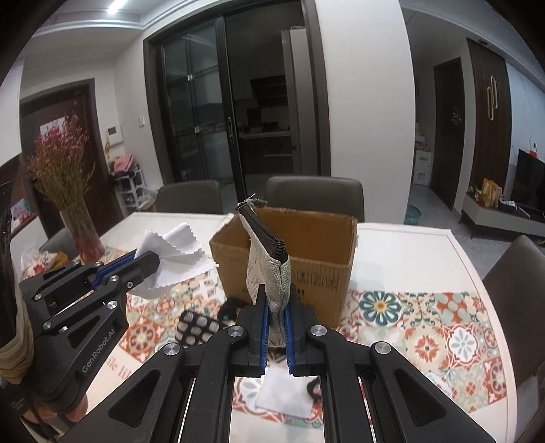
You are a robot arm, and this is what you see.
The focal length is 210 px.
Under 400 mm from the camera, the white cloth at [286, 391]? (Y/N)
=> Y
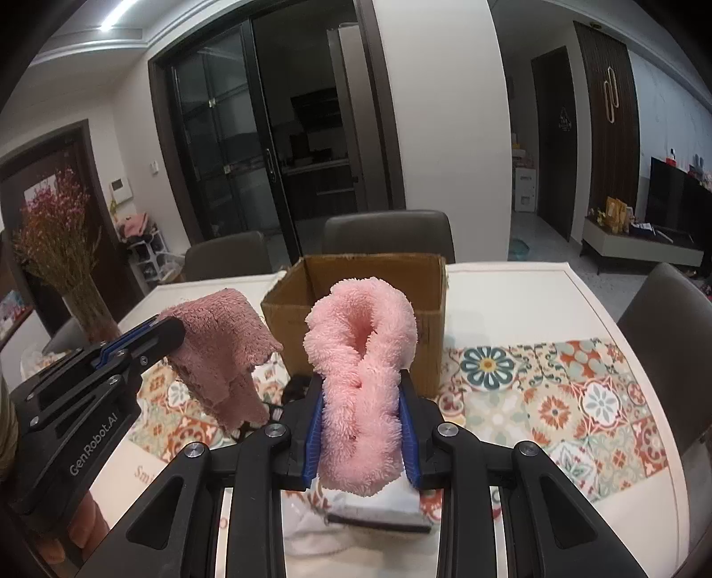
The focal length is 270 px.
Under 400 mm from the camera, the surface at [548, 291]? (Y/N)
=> N
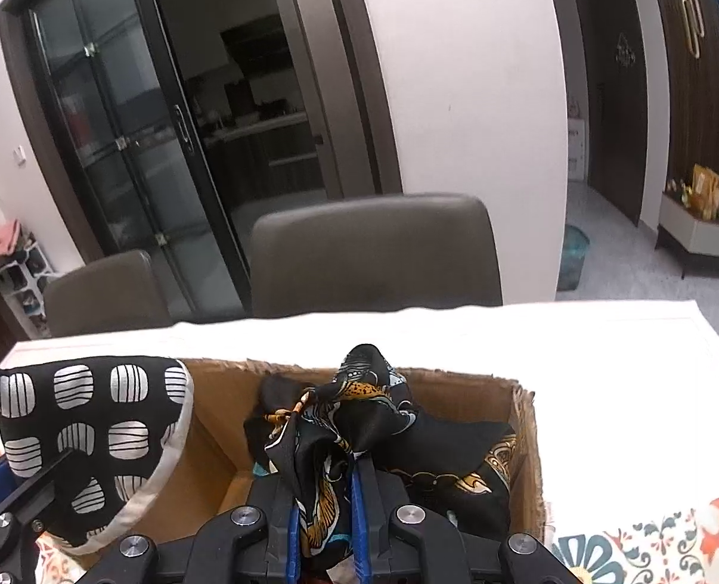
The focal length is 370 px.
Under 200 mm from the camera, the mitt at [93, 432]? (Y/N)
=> Y
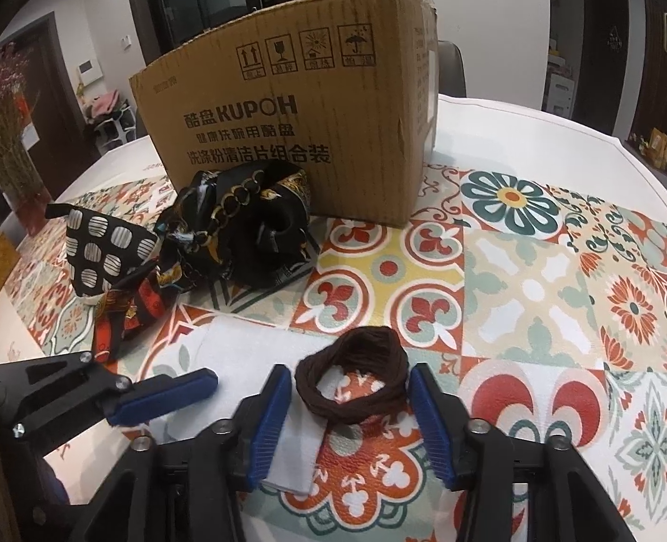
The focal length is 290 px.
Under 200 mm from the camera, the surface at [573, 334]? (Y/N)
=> Y
